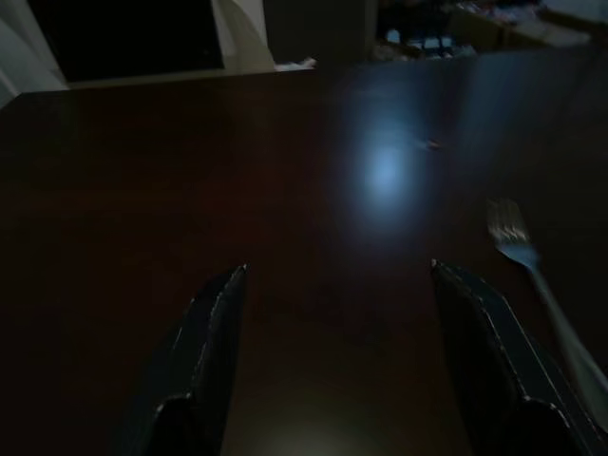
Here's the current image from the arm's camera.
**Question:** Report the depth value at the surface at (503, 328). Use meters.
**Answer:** Approximately 0.076 m.

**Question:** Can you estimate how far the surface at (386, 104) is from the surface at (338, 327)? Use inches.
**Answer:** approx 14.0 in

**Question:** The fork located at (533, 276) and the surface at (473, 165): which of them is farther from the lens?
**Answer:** The more distant is the surface at (473, 165).

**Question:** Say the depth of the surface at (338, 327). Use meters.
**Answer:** Approximately 0.242 m.

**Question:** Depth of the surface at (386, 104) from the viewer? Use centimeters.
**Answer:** Estimated at 50.7 cm.

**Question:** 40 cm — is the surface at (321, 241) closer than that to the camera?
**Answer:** yep

